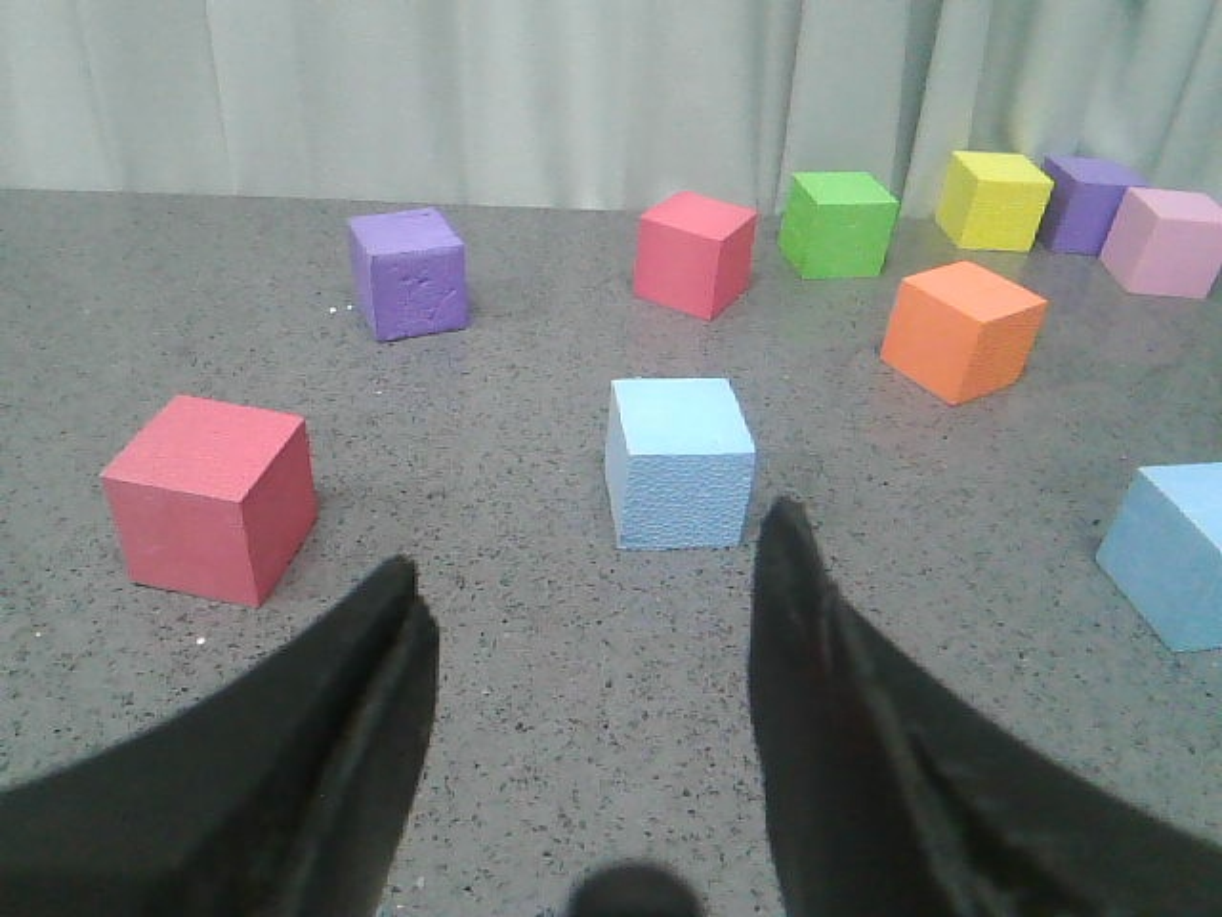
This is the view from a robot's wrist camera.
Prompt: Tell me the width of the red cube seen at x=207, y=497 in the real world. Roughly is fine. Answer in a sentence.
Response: Side to side, the width of the red cube seen at x=207, y=497 is about 9 cm.

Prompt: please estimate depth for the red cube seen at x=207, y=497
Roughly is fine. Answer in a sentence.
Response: The red cube seen at x=207, y=497 is at a depth of 37 cm.

